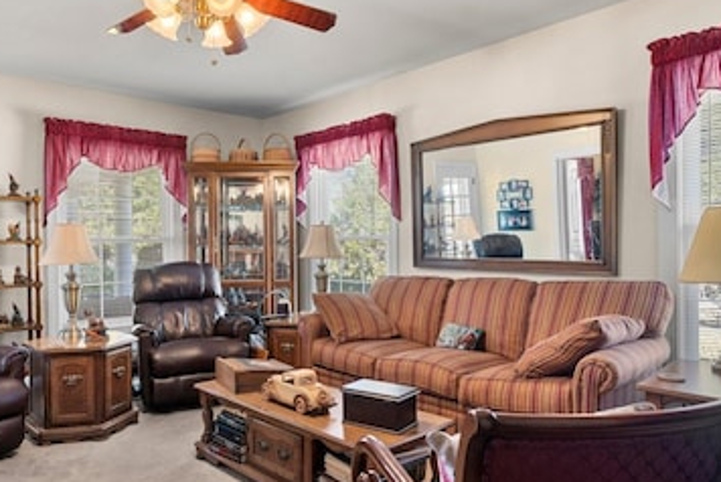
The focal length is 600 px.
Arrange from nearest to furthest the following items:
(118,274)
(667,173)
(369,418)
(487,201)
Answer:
(369,418) → (667,173) → (487,201) → (118,274)

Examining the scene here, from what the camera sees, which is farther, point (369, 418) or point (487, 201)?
point (487, 201)

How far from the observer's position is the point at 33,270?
4.53 meters

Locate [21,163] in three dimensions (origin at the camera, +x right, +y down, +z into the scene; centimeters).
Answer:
(-268, -62, 461)

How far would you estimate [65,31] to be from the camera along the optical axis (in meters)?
3.68

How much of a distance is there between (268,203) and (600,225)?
9.78 ft

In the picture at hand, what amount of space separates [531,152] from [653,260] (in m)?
1.00

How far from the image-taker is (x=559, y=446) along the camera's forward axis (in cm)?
99

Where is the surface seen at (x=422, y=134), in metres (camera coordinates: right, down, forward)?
(0.47, -0.83, 4.74)

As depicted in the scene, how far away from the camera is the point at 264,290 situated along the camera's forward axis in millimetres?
5544

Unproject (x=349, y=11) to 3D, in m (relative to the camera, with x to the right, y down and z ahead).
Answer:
(-0.07, -1.34, 3.53)

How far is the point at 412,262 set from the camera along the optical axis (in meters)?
4.84

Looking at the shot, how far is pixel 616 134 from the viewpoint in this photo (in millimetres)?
3576

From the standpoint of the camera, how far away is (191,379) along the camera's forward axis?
416 cm

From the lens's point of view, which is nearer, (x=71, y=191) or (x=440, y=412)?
(x=440, y=412)

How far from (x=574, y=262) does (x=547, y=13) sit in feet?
4.95

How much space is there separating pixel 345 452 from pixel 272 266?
325 cm

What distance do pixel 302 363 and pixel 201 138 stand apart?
2.63 metres

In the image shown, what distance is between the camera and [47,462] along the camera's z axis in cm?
315

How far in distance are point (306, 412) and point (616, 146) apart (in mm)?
2331

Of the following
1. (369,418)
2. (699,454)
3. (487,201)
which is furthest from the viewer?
(487,201)

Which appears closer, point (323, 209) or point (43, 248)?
point (43, 248)

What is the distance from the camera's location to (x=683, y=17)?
3301 millimetres
